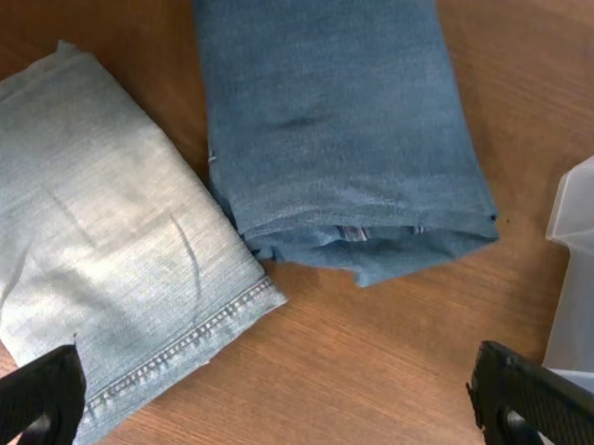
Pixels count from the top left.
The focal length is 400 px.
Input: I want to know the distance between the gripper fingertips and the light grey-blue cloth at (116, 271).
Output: 8.0 inches
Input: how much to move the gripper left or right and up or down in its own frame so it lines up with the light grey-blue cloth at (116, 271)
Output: left: 4.3 inches, down: 2.9 inches
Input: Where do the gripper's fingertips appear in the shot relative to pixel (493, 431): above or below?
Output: above
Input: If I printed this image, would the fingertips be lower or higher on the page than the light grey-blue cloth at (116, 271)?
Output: lower
